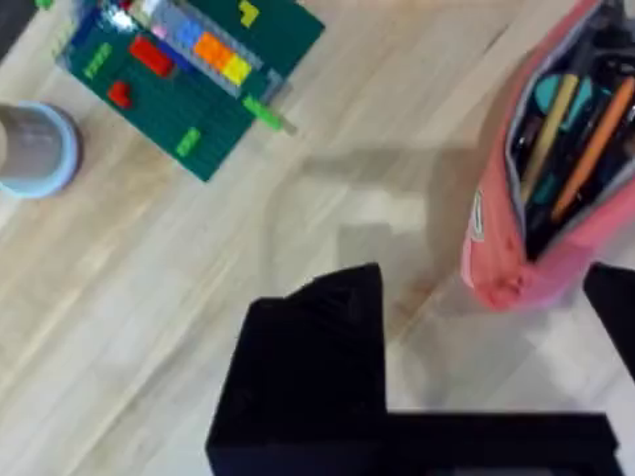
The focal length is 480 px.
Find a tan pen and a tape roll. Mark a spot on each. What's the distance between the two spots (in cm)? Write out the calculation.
Tan pen: pixel (541, 146), depth ~ 33.6 cm
Tape roll: pixel (15, 146), depth ~ 34.8 cm
Difference in the image plane ~ 37.6 cm
Depth difference = 34.8 - 33.6 = 1.2 cm
Distance = sqrt(difference in the image plane**2 + depth difference**2) = sqrt(37.6**2 + 1.2**2) = 37.6 cm
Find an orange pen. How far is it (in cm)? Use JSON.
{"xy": [593, 143], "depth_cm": 33.4}
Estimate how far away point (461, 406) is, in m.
0.388
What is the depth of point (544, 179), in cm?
34.1
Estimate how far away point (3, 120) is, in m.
0.344
